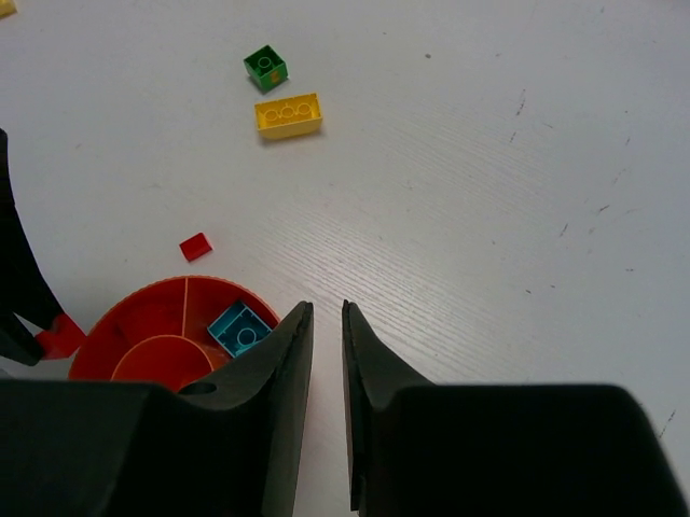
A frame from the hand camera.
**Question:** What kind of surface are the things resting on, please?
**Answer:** A scuffed white or pale grey surface.

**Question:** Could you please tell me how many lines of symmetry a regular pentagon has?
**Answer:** A regular pentagon has five lines of symmetry.

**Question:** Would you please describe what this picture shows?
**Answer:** A dark gripper is above a scuffed pale surface with a round red container holding a blue toy brick, while green, yellow and red pieces lie nearby and another dark object with a red tip is at the left edge.

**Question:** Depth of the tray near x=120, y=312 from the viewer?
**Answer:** Approx. 0.280 m

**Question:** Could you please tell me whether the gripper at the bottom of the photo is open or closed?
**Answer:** Slightly open, nearly closed.

